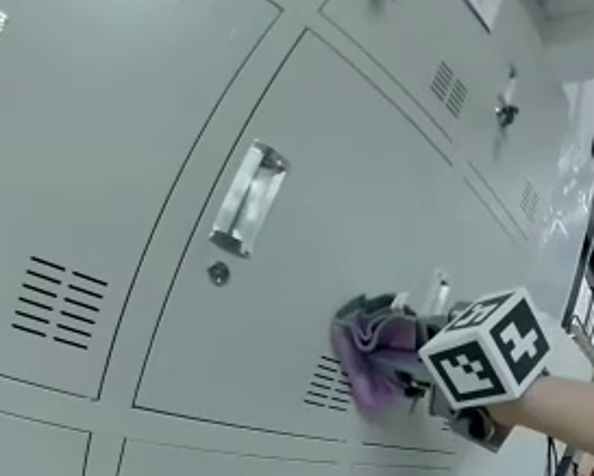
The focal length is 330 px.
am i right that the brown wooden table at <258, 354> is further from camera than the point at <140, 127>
not in this picture
Could you check if the point at <207, 318> is closer to the camera than 19 inches?
yep
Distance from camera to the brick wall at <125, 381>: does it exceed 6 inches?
not in frame
Report the depth value at the louvre vent at <331, 387>.
13.9 inches
Of the point at <429, 179> and the point at <281, 420>, which sits deeper in the scene?
the point at <429, 179>
